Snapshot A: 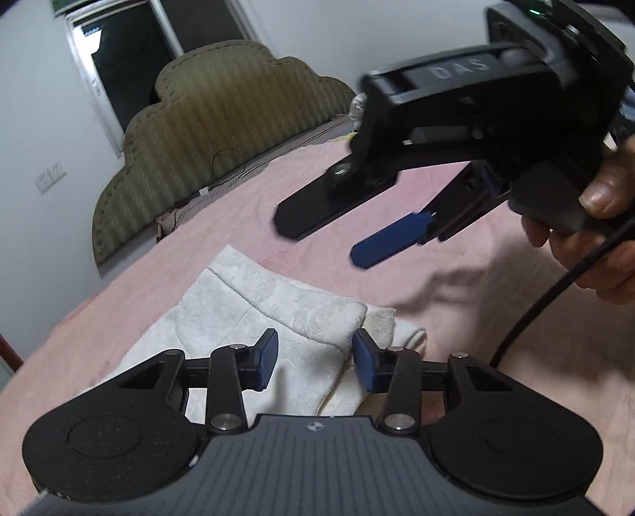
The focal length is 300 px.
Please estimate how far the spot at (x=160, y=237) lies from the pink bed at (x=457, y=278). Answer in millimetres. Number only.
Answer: 1310
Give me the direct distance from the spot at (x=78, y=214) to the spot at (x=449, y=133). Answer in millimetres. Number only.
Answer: 1505
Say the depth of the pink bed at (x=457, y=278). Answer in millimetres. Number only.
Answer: 205
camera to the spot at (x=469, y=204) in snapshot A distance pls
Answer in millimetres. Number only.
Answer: 156
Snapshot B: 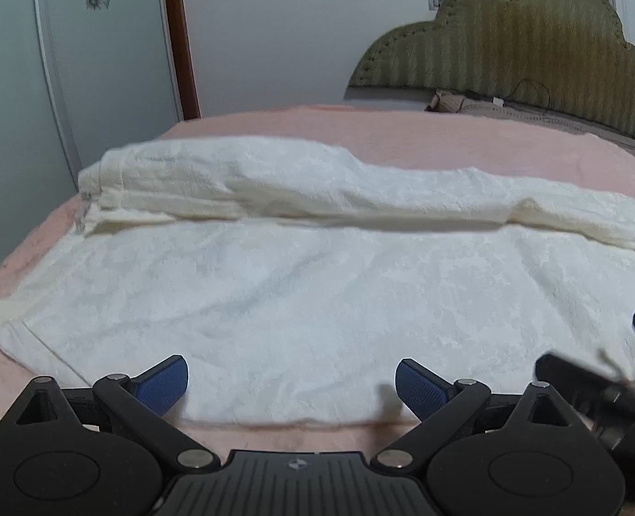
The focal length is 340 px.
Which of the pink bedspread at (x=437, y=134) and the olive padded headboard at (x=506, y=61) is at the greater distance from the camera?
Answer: olive padded headboard
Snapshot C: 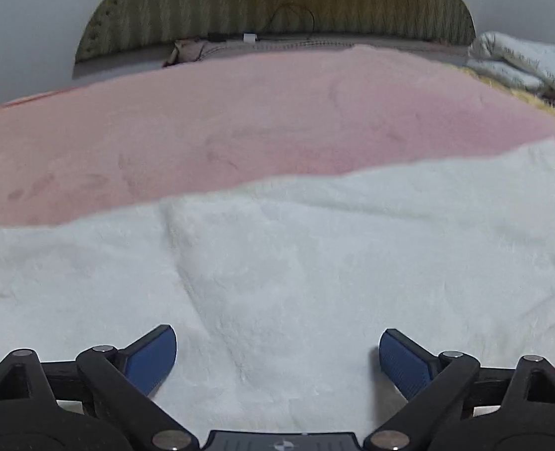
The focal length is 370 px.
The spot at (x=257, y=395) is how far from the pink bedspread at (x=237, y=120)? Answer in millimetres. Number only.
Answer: 307
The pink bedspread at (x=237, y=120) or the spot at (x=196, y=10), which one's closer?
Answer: pink bedspread at (x=237, y=120)
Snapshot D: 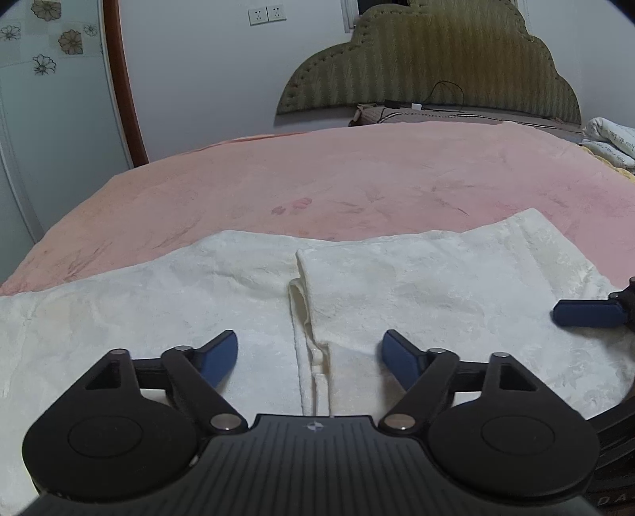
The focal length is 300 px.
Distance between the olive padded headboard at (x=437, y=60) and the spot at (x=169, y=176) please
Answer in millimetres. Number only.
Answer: 1350
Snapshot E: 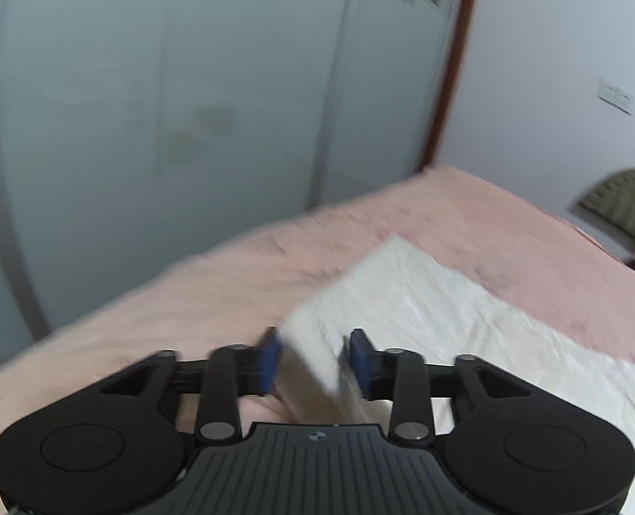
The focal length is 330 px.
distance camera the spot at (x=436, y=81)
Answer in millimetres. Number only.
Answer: 1201
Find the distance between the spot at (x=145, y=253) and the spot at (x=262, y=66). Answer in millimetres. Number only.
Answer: 401
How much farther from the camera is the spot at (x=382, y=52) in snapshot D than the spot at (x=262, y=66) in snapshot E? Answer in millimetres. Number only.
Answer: 540
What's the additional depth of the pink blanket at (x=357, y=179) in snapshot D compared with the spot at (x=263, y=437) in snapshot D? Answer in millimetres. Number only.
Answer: 329
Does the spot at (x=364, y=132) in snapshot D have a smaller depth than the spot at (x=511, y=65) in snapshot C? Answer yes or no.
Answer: yes
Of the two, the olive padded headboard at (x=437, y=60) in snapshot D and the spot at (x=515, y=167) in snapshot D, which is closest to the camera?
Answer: spot at (x=515, y=167) in snapshot D
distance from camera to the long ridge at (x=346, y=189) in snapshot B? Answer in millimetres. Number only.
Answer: 293
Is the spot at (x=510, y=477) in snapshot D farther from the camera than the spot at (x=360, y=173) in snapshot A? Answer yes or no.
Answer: no
